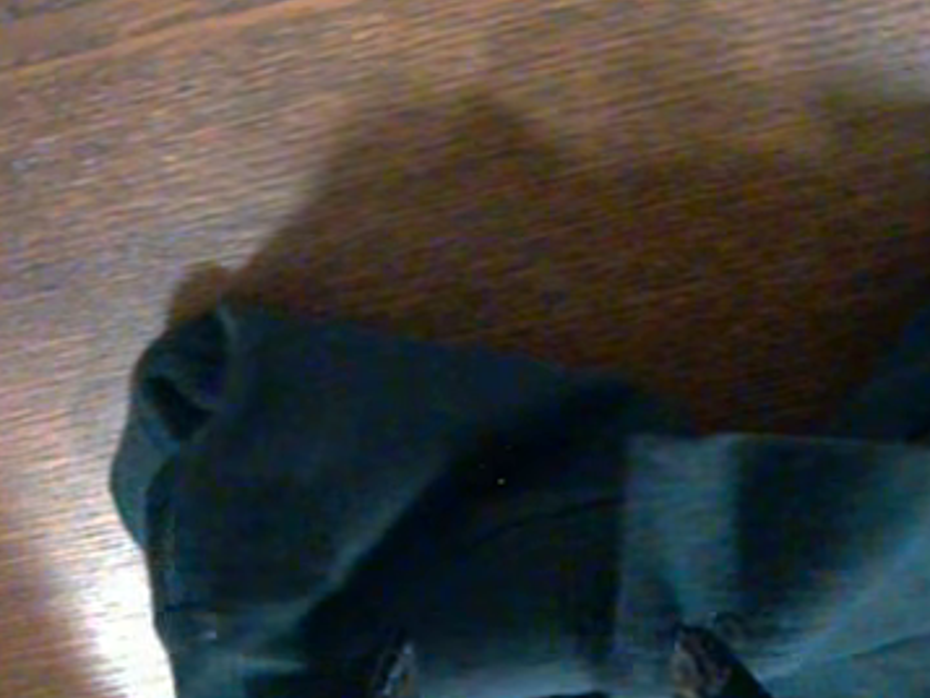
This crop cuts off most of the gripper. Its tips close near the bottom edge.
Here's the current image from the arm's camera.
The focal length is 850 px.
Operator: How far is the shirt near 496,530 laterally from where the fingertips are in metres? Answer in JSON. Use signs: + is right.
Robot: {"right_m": -0.008}
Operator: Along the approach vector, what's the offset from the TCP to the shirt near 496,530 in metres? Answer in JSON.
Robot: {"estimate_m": 0.036}
